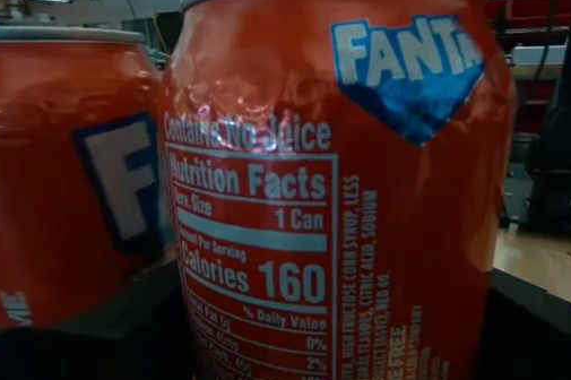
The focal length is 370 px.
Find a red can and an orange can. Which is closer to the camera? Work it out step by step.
Red can: at (337, 98), depth ~ 5.2 cm
Orange can: at (45, 148), depth ~ 9.6 cm
Compare the depths: 5.2 < 9.6
Closer to the camera: red can
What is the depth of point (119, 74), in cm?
10.8
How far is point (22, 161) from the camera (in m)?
0.095
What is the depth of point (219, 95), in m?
0.056
